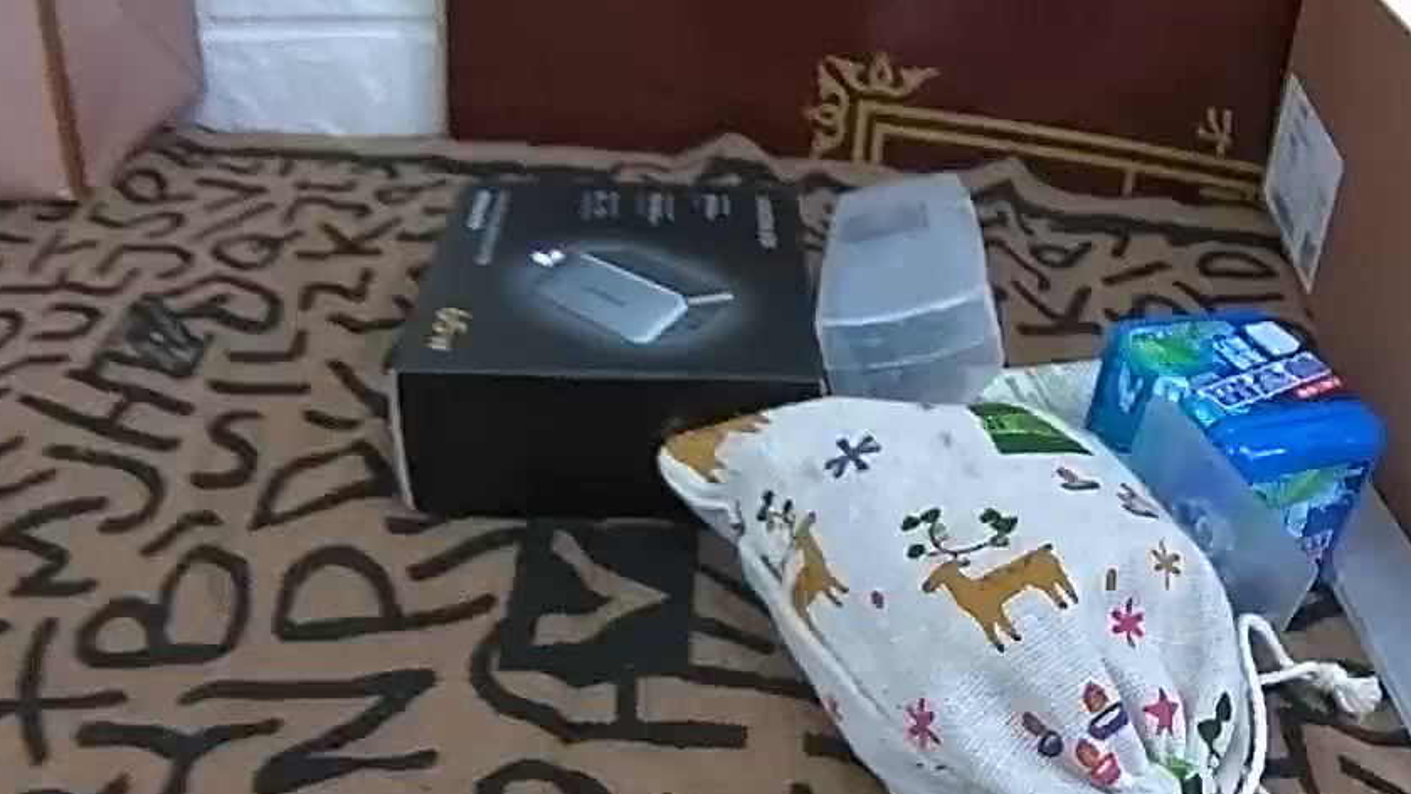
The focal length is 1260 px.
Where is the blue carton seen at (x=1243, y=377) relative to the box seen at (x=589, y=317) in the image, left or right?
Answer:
Right
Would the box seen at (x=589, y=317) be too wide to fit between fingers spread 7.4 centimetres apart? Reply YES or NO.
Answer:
YES
